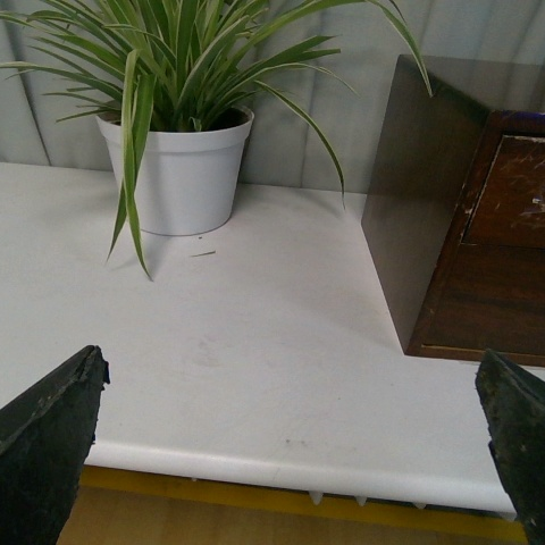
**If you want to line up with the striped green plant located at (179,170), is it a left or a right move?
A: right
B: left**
B: left

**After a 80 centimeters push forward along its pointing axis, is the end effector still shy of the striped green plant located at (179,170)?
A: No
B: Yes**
A: No

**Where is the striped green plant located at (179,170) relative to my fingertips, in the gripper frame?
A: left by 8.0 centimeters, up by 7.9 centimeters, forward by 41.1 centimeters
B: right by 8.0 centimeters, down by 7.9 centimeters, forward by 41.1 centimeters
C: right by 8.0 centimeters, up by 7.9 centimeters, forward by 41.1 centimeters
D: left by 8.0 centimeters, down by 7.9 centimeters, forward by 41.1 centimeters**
D: left by 8.0 centimeters, down by 7.9 centimeters, forward by 41.1 centimeters

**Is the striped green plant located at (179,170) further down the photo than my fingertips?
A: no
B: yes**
A: no

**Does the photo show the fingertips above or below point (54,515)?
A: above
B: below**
A: above

